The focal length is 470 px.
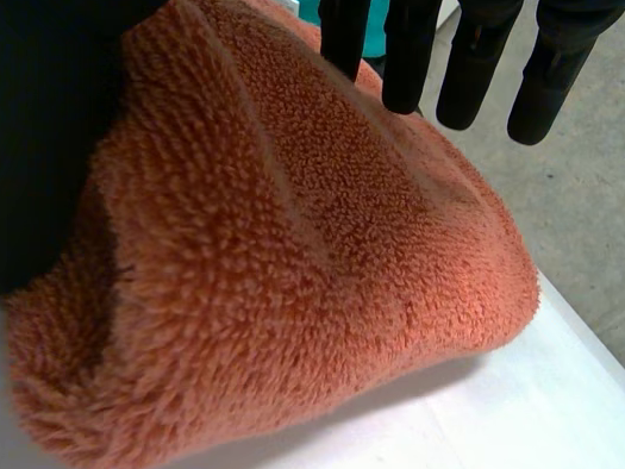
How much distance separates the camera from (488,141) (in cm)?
75.8

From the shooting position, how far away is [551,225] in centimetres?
66.5

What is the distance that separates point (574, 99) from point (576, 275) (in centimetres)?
26.2

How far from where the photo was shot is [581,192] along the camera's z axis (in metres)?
0.648

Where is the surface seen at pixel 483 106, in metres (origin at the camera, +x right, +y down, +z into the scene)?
(0.286, -0.213, 0.776)

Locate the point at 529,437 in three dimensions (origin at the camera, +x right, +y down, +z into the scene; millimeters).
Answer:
(95, 89, 199)

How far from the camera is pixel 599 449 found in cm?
25.0

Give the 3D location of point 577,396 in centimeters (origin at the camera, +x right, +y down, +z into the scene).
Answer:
(17.2, 10.5, 29.3)

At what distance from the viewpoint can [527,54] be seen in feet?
2.440

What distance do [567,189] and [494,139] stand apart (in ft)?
0.479

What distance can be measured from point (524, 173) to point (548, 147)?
50 millimetres

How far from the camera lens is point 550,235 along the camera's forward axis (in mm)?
663

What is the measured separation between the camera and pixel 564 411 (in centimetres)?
25.5

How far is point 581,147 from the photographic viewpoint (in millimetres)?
661

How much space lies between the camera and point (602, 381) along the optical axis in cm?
38.1
